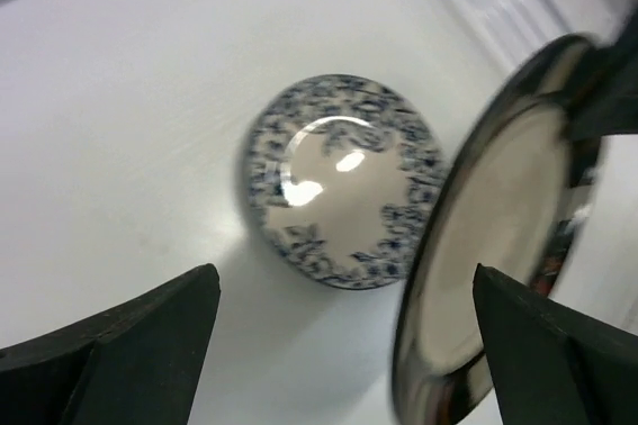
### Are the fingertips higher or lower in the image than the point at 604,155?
Lower

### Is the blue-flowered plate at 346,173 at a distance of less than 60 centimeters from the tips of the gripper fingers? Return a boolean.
True

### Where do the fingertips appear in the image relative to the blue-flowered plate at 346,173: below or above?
Below

